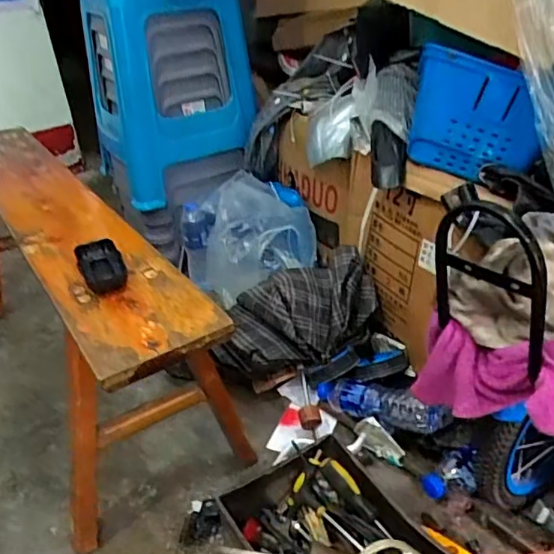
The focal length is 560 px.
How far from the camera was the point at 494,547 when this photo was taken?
773mm

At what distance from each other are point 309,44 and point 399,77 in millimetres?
644

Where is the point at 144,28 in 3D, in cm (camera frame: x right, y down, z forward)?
(-26.5, -49.2, 114.0)

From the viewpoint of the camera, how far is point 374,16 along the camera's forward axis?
3.513 ft

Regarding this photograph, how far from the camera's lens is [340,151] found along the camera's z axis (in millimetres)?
1122

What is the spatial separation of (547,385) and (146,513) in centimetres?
61.9

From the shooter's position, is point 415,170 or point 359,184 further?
point 359,184

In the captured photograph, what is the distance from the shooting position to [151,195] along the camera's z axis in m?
1.404

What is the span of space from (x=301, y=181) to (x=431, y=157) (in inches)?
17.85

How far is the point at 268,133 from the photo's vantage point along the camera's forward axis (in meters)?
1.328

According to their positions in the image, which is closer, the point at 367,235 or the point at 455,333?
the point at 455,333

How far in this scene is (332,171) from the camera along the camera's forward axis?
118.2 centimetres

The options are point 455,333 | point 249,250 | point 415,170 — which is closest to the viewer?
point 455,333

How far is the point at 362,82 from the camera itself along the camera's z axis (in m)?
1.048

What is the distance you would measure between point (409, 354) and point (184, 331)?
60.5cm

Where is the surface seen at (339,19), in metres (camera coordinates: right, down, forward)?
(0.159, -0.650, 1.459)

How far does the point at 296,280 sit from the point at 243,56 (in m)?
0.582

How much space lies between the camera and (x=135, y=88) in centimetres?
124.5

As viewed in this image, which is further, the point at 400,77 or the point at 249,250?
the point at 249,250

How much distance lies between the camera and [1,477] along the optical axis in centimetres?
92.8

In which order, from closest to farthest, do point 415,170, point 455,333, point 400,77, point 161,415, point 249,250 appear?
point 455,333 → point 161,415 → point 415,170 → point 400,77 → point 249,250

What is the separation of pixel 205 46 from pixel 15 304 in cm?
75.5

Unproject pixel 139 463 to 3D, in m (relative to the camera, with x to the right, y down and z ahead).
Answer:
(-0.236, 0.321, 0.931)
